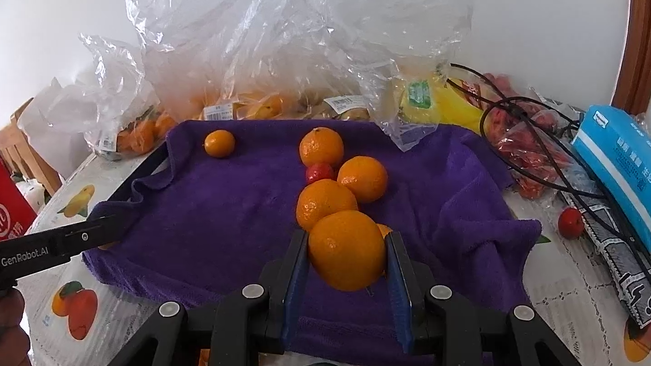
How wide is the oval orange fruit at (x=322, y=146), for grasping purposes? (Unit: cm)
4 centimetres

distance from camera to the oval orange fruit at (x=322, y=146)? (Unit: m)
0.25 metres

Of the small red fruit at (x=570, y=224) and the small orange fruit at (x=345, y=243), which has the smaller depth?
the small orange fruit

